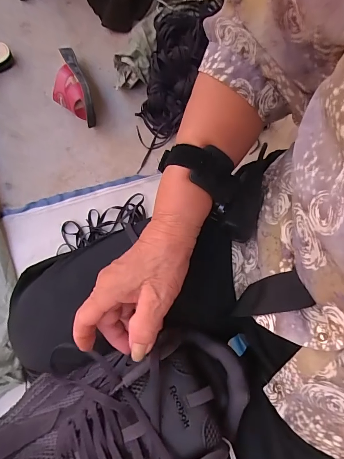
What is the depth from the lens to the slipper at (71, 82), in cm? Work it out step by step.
Opposite edges: (68, 47), (89, 128)
Physical size parallel to the image plane ≈ 22.0 cm
Size in pixels = √((89 − 68)² + (128 − 47)²) = 84 px
Focal length ≈ 330 px
Depth = focal length × physical size / size in pixels = 330 × 22.0 / 84 = 86.4 cm
